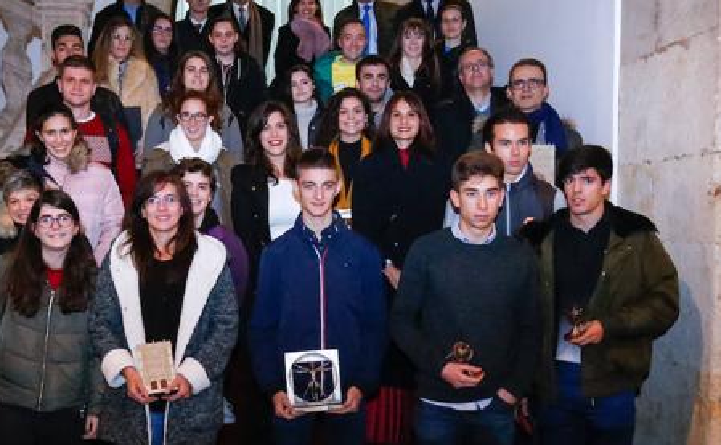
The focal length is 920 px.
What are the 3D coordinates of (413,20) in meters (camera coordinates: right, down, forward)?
(0.30, -1.17, 5.37)

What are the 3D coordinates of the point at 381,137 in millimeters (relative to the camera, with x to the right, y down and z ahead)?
(92, -379, 4129)

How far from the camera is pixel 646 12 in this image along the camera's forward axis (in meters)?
4.04

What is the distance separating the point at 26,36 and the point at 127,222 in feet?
12.4

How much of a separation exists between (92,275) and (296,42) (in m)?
3.36

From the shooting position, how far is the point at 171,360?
3.00 metres

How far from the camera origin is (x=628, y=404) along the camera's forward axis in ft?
10.6

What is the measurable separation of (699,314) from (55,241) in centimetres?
244

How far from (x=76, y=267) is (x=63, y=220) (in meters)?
0.18

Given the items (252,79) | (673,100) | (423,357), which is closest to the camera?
(423,357)

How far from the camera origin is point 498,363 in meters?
3.12

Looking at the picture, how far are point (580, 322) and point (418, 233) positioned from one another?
1.09 meters

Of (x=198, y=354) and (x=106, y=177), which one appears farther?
(x=106, y=177)

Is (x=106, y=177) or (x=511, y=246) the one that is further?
(x=106, y=177)

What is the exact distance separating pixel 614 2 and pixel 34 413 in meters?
3.16

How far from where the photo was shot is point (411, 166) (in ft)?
13.4

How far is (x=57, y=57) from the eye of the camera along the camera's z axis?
4.93 meters

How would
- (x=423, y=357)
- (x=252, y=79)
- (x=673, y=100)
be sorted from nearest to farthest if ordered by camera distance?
(x=423, y=357) → (x=673, y=100) → (x=252, y=79)

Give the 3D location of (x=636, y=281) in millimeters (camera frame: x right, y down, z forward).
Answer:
(956, 207, 3245)

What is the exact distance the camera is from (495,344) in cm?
311

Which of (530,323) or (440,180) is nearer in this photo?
(530,323)

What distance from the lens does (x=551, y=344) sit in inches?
129

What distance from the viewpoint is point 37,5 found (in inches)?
256
